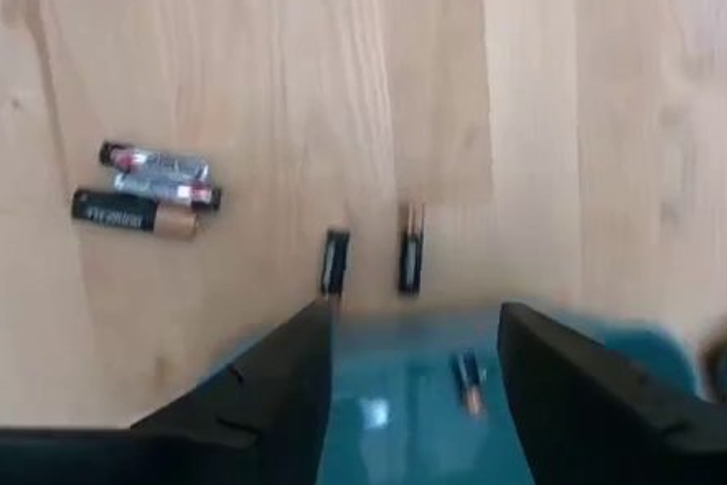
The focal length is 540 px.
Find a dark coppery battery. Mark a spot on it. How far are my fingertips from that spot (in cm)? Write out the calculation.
Where the fingertips would meet: pixel (422, 318), depth ≈ 10.9 cm
Dark coppery battery: pixel (116, 210), depth ≈ 21.7 cm
Ahead = object depth − fingertip depth = 21.7 − 10.9 = 10.8 cm
Right of the fingertips ≈ -11.4 cm
Down from the fingertips ≈ -2.5 cm
Distance = √(ahead² + right² + down²) = √(10.8² + (-11.4)² + (-2.5)²) = 15.9 cm
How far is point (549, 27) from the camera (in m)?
0.25
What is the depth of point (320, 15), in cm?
23.2
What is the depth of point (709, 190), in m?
0.28
